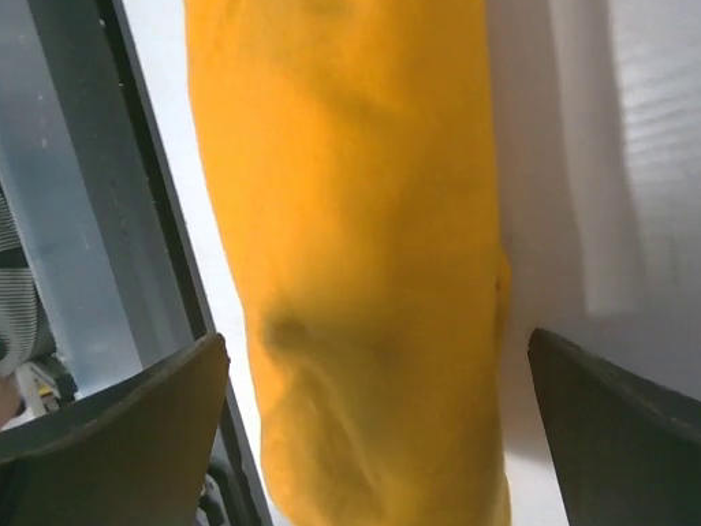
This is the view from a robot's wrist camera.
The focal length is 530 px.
Which is closer: the spot at pixel [663, 312], the spot at pixel [342, 514]? -> the spot at pixel [663, 312]
Tell me the distance from the viewpoint to the t-shirt @ [355, 222]. Roughly is fine. Write numbers in words. -> one hundred twenty millimetres
Has the spot at pixel [660, 351] got more than 300 millimetres of space between it and the camera? (Y/N) -> N
Which of the spot at pixel [422, 156] and the spot at pixel [141, 191] is at the greater distance from the camera? -> the spot at pixel [141, 191]
What distance is the spot at pixel [677, 327] from the camera at? Roughly is fine. Write numbers in words. -> one hundred fifteen millimetres
Depth of the spot at pixel [364, 137] from the viewer? Roughly is fine. Write numbers in words. -> one hundred eighteen millimetres
